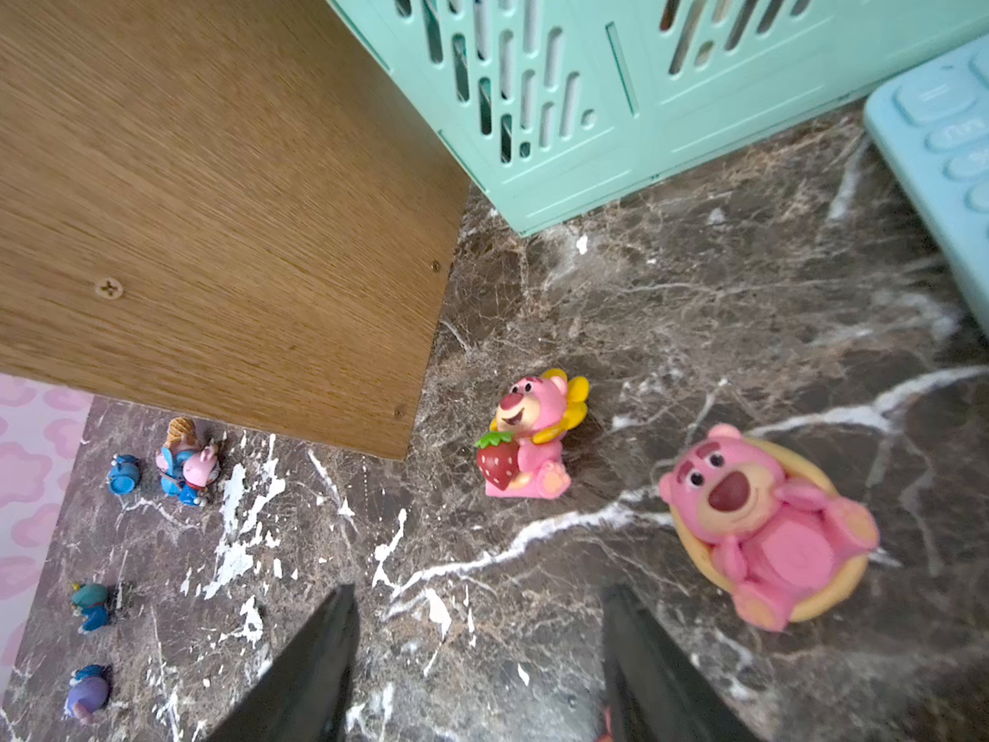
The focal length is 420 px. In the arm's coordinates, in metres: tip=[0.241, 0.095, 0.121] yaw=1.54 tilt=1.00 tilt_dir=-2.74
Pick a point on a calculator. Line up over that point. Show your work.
Calculator: at (969, 122)
Where the gripper would land: (620, 590)
Error right in the image ≈ 0.149 m
Error up in the image ≈ 0.146 m
Image right, in the arm's axes = (cos(yaw), sin(yaw)) = (cos(1.54), sin(1.54)) = (0.031, 1.000)
Image up, in the arm's axes = (-sin(yaw), cos(yaw)) = (-1.000, 0.031)
Move = error right × image right + error up × image up = 0.149 × (0.031, 1.000) + 0.146 × (-1.000, 0.031) = (-0.141, 0.154) m
New position = tip + move = (0.241, 0.095) + (-0.141, 0.154) = (0.100, 0.249) m
Distance to move = √((-0.141)² + 0.154²) = 0.209 m
Lined up already (within 0.02 m)? 0.209 ≥ 0.02, so no
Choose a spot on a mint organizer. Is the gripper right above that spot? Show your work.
Mint organizer: at (577, 99)
Where the gripper would land: (620, 590)
Error right in the image ≈ 0.026 m (measured parallel to the ground, though from here the point appears left of the landing spot)
Error up in the image ≈ 0.185 m
Image right, in the arm's axes = (cos(yaw), sin(yaw)) = (cos(1.54), sin(1.54)) = (0.031, 1.000)
Image up, in the arm's axes = (-sin(yaw), cos(yaw)) = (-1.000, 0.031)
Move = error right × image right + error up × image up = 0.026 × (0.031, 1.000) + 0.185 × (-1.000, 0.031) = (-0.184, 0.032) m
New position = tip + move = (0.241, 0.095) + (-0.184, 0.032) = (0.057, 0.127) m
Distance to move = √((-0.184)² + 0.032²) = 0.187 m
Lined up (within 0.02 m)? 0.187 ≥ 0.02, so no
